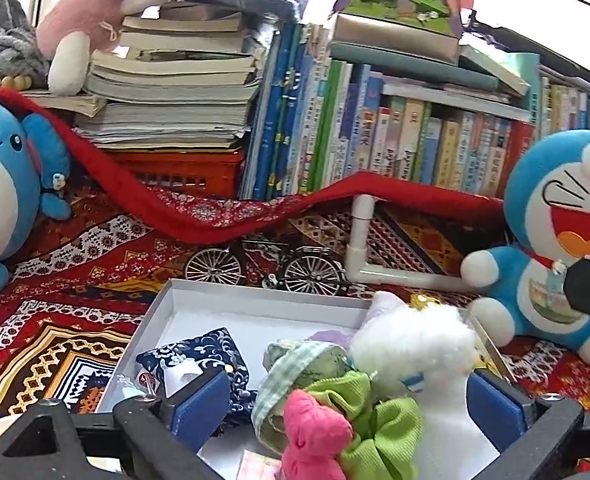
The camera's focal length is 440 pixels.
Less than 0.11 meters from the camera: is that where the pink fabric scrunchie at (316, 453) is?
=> No.
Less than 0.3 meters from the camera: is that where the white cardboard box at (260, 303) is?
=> No.
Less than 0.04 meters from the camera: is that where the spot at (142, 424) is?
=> No.
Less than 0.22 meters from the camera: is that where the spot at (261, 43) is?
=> No.
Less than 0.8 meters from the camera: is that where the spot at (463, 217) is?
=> Yes.
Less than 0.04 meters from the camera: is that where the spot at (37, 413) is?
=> No.
